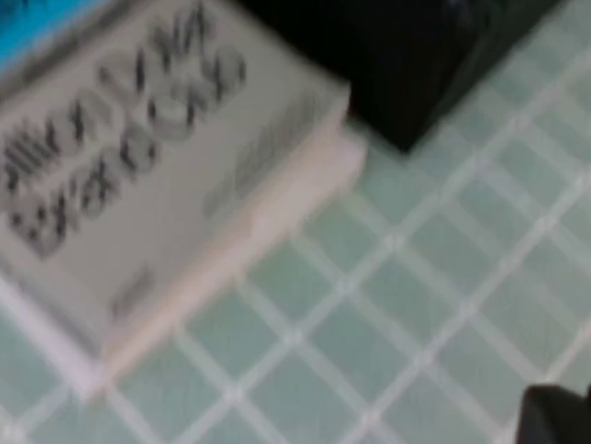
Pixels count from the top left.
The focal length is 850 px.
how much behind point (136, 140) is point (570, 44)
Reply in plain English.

6.0 in farther.

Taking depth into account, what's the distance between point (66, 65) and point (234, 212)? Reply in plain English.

Around 3.8 in, point to point.

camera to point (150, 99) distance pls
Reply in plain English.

Looks like 14.2 in.

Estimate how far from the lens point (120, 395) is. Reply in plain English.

I'd estimate 13.0 in.

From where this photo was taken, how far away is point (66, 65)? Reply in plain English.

Looks like 14.1 in.

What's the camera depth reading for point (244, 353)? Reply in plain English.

13.9 in from the camera.

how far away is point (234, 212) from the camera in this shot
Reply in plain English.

Maybe 13.7 in.

